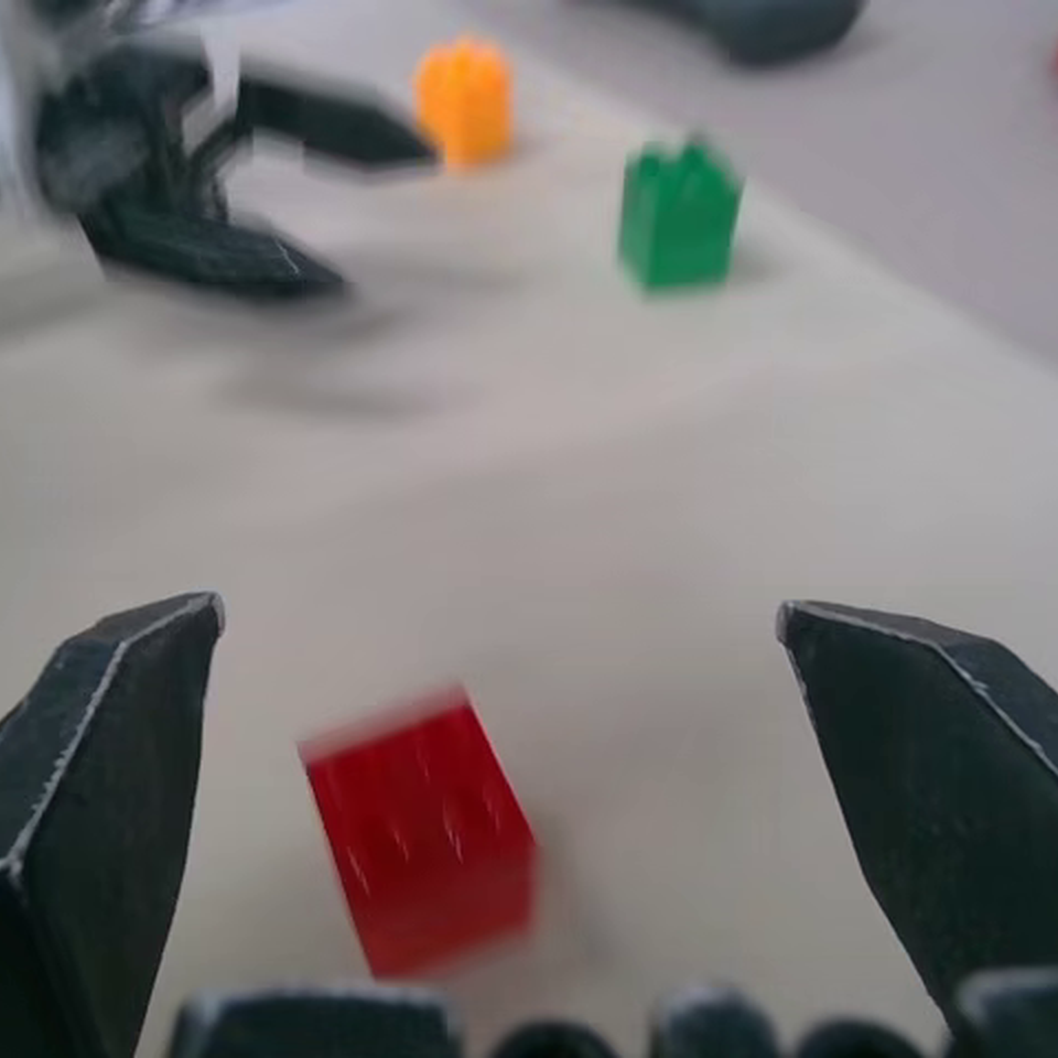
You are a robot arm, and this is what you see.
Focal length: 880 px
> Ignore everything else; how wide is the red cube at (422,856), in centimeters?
roughly 3.1 centimetres
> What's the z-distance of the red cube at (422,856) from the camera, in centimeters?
roughly 13.7 centimetres
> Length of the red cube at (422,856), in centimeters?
roughly 4.4 centimetres
